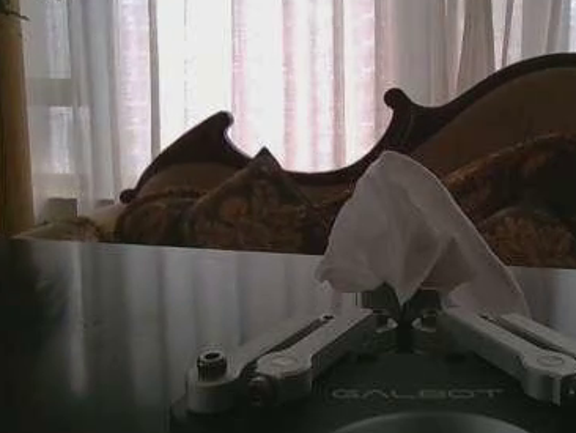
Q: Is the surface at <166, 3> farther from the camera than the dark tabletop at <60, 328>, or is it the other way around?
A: The surface at <166, 3> lies farther out.
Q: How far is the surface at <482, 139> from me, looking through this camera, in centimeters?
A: Approximately 164.4 centimeters.
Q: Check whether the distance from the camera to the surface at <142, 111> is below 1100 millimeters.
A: no
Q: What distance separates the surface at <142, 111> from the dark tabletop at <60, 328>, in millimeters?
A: About 2280 millimeters, straight-line.
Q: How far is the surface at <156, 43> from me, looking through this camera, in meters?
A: Somewhere near 2.568 meters.
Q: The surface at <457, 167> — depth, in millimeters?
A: The camera is 1656 millimeters from the surface at <457, 167>.
